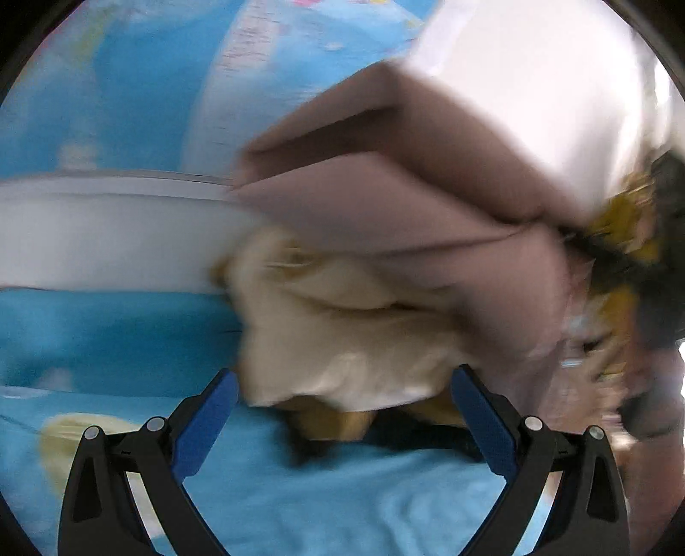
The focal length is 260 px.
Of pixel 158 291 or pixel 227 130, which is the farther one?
pixel 158 291

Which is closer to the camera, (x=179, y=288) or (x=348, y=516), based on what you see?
(x=348, y=516)

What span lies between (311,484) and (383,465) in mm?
64

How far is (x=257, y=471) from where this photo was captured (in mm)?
139

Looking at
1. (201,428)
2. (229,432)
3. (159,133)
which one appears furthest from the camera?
(229,432)

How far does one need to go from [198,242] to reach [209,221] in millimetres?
19

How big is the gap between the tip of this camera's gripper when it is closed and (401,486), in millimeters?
139

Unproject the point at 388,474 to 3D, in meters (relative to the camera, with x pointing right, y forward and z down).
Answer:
(0.034, 0.174, 0.148)

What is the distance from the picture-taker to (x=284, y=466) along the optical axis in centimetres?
15.0

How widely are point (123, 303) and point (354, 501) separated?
238mm

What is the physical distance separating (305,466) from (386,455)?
0.235 feet

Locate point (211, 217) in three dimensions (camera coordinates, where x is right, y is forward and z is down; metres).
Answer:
(-0.086, 0.146, -0.049)

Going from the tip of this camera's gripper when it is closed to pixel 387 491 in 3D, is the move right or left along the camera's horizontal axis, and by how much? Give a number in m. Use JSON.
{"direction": "right", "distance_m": 0.033}

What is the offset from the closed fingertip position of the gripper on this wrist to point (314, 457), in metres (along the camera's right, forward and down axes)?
(-0.023, 0.034, 0.086)

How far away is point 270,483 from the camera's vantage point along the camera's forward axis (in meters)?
0.14

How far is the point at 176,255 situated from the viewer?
15.9 cm

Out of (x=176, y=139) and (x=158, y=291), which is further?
(x=158, y=291)

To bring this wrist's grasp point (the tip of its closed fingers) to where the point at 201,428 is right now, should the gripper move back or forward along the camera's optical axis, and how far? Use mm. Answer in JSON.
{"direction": "back", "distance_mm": 62}

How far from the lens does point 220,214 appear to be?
0.482ft

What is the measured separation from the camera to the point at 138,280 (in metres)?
0.16

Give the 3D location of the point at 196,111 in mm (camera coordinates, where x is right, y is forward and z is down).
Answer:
(-80, 97, -97)

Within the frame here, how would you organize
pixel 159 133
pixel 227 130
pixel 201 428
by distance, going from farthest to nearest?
pixel 227 130 → pixel 159 133 → pixel 201 428

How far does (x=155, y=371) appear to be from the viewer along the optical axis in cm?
16.4

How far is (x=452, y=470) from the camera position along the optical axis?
196 millimetres

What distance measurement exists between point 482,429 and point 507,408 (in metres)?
0.01

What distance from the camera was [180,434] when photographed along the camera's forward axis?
58 mm

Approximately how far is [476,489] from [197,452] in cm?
26.1
